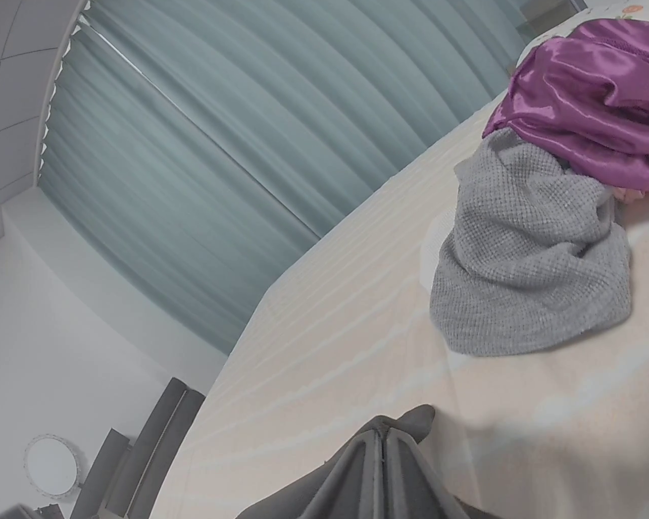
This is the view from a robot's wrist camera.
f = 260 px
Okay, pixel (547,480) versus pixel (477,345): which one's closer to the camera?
pixel (547,480)
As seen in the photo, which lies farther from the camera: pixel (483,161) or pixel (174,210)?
pixel (174,210)
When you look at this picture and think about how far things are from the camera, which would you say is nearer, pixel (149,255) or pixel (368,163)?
pixel (368,163)
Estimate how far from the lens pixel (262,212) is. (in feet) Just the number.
5.2
